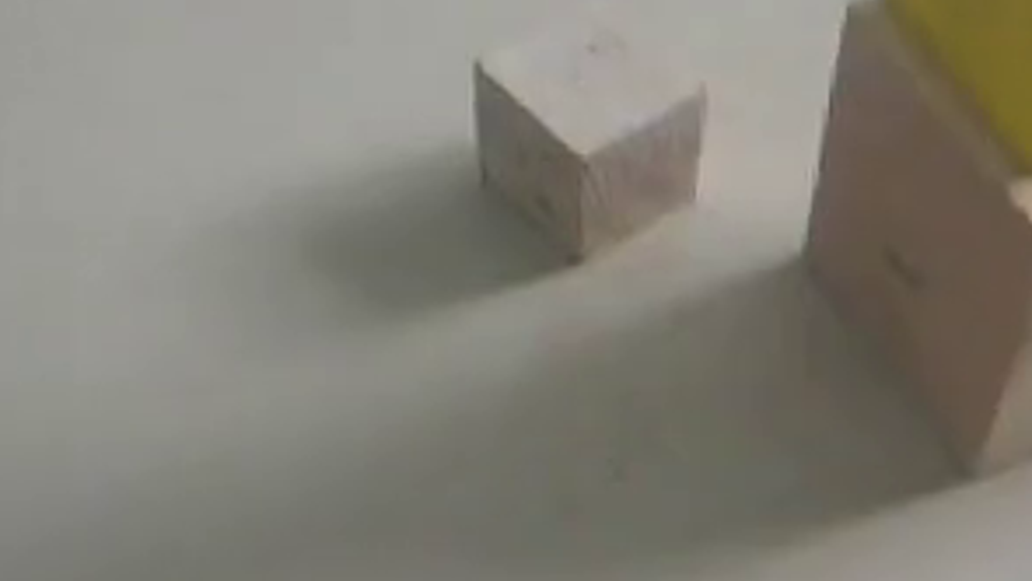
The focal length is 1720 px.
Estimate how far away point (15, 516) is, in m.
0.37
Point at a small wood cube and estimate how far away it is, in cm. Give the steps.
Position in the image: (592, 134)
Endpoints: (591, 26), (591, 253)
Size in pixels = 253 − 26 = 227 px
True size ≈ 5.3 cm
Depth = focal length × true size / size in pixels = 1720 × 5.3 / 227 = 40.2 cm
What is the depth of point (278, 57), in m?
0.45
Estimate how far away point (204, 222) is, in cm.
41.9
